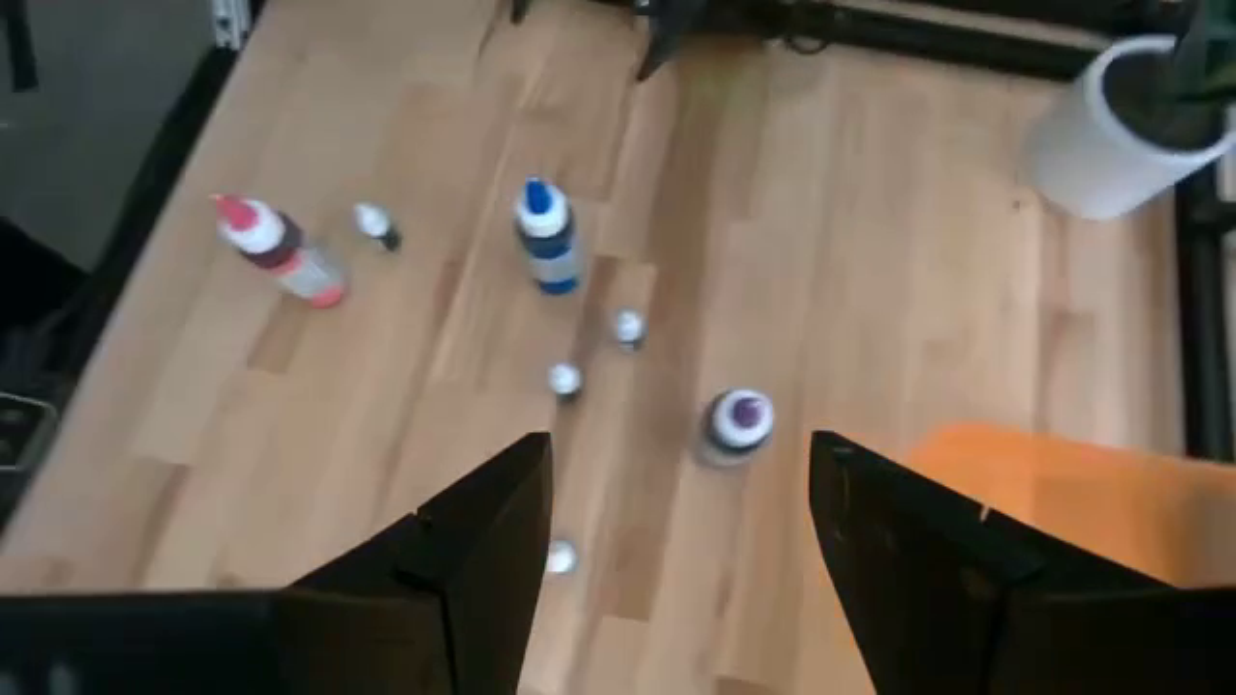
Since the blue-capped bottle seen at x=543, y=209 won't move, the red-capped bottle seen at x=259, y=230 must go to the right in the image to meet it.
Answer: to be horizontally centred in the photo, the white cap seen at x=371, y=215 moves right.
